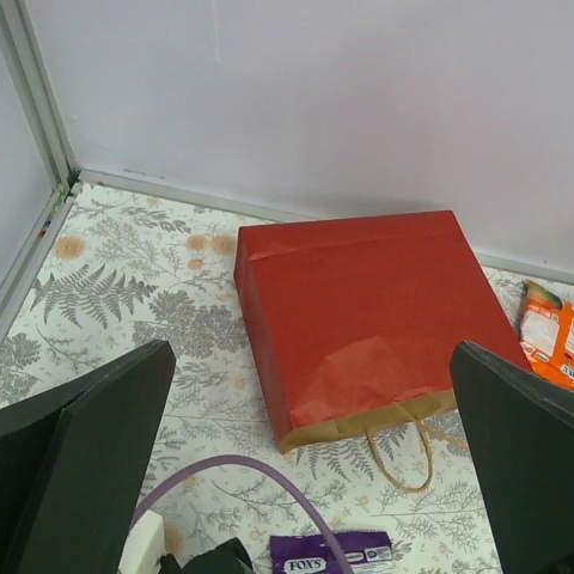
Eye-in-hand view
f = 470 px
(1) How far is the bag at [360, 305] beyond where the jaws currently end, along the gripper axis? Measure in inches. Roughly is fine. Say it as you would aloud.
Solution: ten inches
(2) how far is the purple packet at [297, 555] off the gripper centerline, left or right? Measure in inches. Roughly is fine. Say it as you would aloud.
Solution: one inch to the left
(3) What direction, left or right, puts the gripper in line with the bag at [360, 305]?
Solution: right
